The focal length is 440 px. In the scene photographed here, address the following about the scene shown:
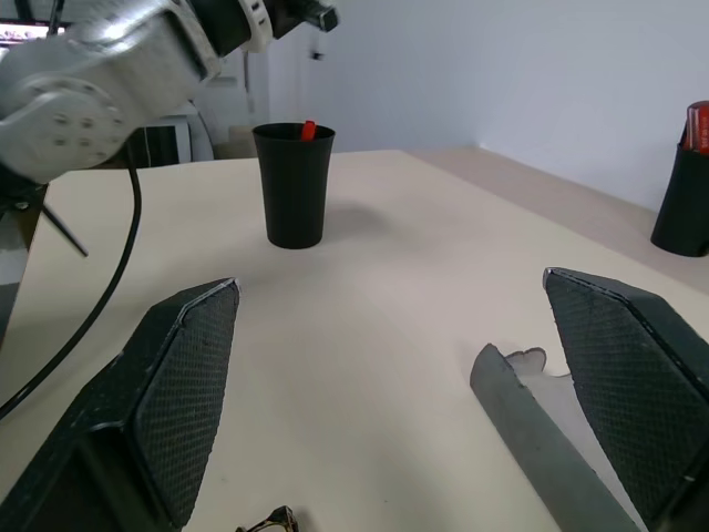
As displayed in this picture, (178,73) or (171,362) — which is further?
(178,73)

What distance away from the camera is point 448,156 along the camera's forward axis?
0.852 m

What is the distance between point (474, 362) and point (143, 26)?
27.4 centimetres

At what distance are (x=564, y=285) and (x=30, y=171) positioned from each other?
10.59 inches

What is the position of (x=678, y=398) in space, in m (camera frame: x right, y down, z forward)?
(0.046, 0.019, 0.061)

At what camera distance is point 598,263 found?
46.6 cm

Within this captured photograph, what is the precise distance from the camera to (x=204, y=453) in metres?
0.077

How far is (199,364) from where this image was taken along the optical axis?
0.075 metres

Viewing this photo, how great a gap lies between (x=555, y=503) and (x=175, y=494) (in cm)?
20.9

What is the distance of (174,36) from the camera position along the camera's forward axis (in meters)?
0.242

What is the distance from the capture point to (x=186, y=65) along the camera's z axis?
0.252 m

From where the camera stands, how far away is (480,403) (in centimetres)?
27.9

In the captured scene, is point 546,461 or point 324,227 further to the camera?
point 324,227

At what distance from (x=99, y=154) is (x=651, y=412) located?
0.278m

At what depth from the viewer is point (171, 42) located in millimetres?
241

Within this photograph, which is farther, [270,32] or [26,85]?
[270,32]

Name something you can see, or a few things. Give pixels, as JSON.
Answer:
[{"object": "cup", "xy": [295, 184]}]

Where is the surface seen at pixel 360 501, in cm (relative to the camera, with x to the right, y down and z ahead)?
(0.6, 11.8, 21.7)
